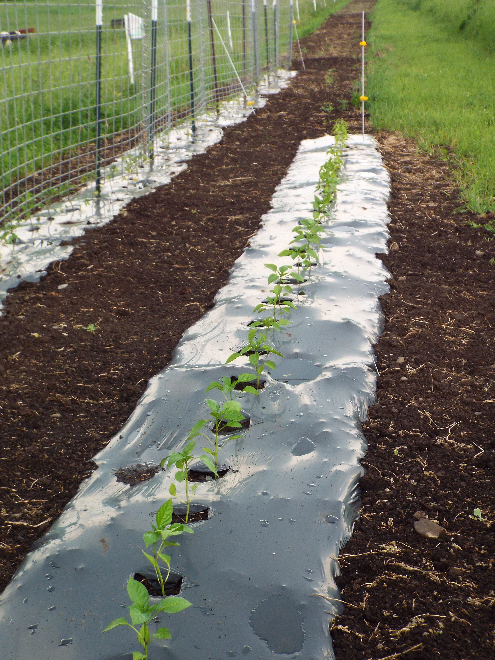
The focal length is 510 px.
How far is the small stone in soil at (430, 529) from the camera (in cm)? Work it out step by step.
Opposite edges: (414, 521), (439, 536)
True size: about 8.4 cm
Size in the image = sqrt((439 - 414)^2 + (536 - 521)^2) = 29 px
Distance = focal length * true size / size in the image = 510 * 8.4 / 29 = 147.7 cm
